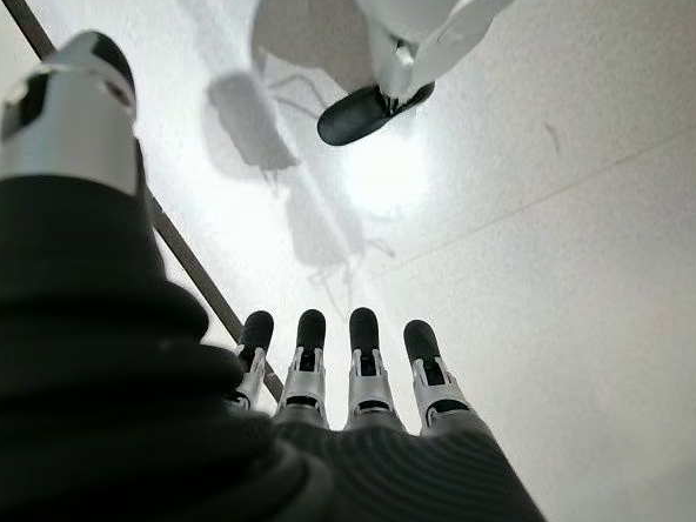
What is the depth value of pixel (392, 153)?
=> 0.590 metres.
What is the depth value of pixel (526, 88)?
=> 0.569 metres.
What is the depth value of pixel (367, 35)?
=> 0.535 metres.
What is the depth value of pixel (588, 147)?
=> 0.607 metres.
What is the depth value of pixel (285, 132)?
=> 0.574 metres.
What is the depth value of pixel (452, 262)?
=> 0.661 metres.
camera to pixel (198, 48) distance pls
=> 0.530 metres.
